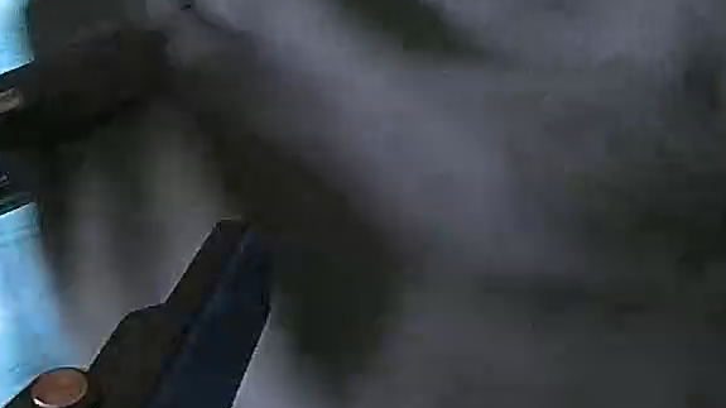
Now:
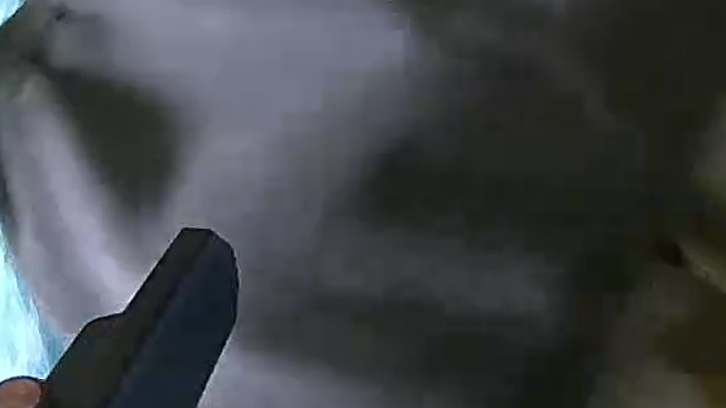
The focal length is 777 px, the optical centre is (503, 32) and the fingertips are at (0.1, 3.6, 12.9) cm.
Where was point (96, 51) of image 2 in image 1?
[241, 82]
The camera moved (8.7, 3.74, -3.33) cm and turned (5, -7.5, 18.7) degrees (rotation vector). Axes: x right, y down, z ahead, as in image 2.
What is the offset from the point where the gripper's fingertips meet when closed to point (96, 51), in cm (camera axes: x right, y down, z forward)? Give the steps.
Same point in image 1: (241, 82)
Lens distortion: too large to triangulate
Estimated depth: about 19.1 cm
Right of the camera: about -11.1 cm
Down from the camera: about 0.5 cm
Offset = (right, down, depth) - fingertips = (-11.1, 0.5, 19.1) - (0.1, 3.6, 12.9) = (-11.2, -3.1, 6.2) cm
Is that point where the fingertips would close? no
